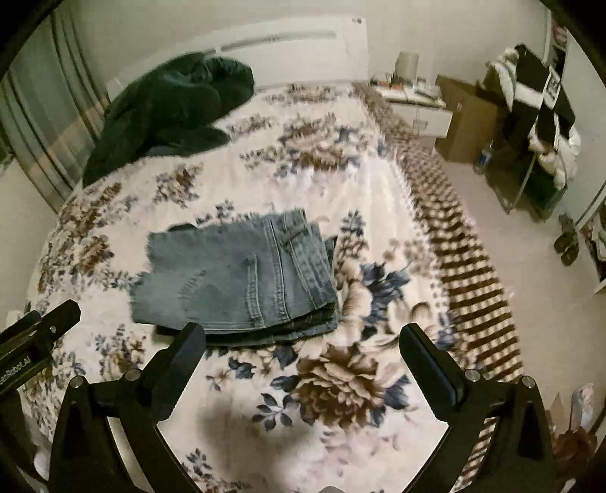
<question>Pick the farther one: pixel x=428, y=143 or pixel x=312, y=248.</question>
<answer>pixel x=428, y=143</answer>
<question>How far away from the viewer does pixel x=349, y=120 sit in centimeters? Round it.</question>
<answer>80</answer>
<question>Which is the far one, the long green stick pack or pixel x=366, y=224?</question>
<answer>not found</answer>
